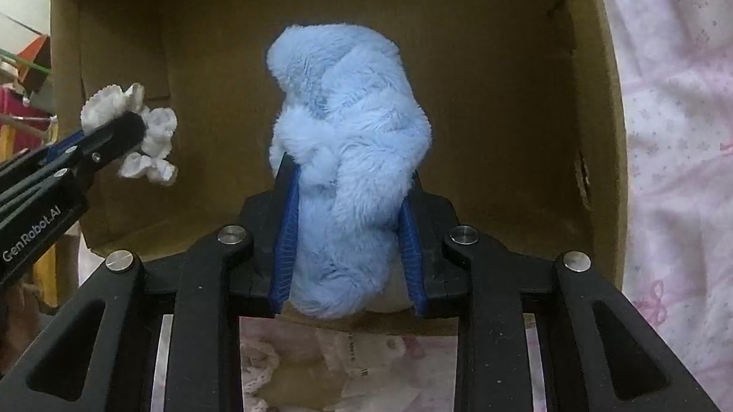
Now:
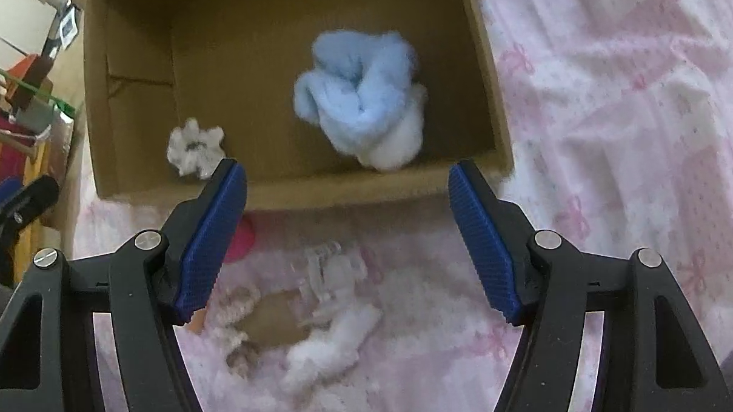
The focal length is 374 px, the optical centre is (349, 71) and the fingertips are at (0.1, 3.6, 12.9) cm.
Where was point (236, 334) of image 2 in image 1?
[254, 402]
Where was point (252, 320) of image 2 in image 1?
[271, 388]
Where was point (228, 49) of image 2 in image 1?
[230, 55]
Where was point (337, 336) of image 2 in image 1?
out of view
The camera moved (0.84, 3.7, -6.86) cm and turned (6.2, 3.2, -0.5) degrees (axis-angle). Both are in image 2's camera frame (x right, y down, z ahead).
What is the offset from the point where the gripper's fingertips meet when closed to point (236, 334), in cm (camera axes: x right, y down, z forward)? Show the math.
Same point in image 1: (254, 402)
Lens distortion: too large to triangulate
Depth by eye ≈ 19.4 cm
Right of the camera ≈ -7.5 cm
Down from the camera ≈ 17.4 cm
Offset = (right, down, depth) - fingertips = (-7.5, 17.4, 19.4) - (0.1, 3.6, 12.9) = (-7.6, 13.8, 6.5) cm
Between the fingers? no
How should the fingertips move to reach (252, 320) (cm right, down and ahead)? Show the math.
Same point in image 1: (271, 388)
Lens distortion: too large to triangulate
Depth by eye ≈ 20.2 cm
Right of the camera ≈ -6.4 cm
Down from the camera ≈ 16.6 cm
Offset = (right, down, depth) - fingertips = (-6.4, 16.6, 20.2) - (0.1, 3.6, 12.9) = (-6.5, 13.0, 7.3) cm
Between the fingers? no
